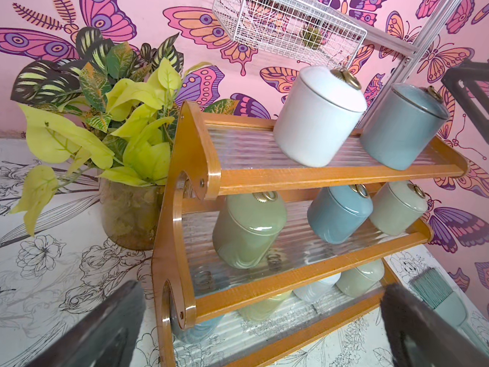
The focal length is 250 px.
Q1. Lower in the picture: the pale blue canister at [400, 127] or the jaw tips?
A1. the jaw tips

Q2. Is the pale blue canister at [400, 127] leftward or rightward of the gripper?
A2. right

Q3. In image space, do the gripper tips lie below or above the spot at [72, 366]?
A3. above

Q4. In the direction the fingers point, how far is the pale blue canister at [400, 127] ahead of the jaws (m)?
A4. about 0.219 m

